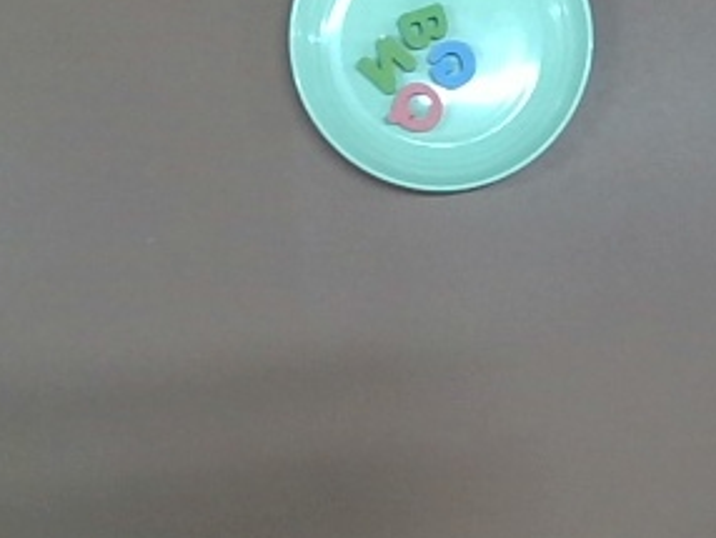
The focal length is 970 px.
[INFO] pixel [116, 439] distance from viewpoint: 69.2 centimetres
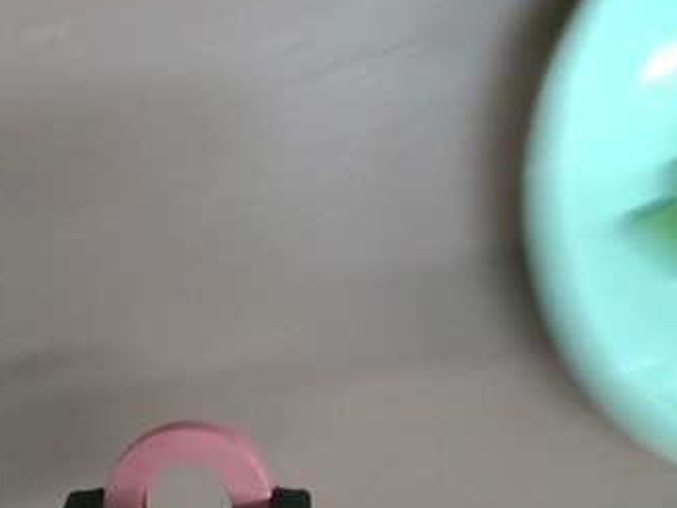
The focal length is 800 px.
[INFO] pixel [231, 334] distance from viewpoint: 24.5 centimetres
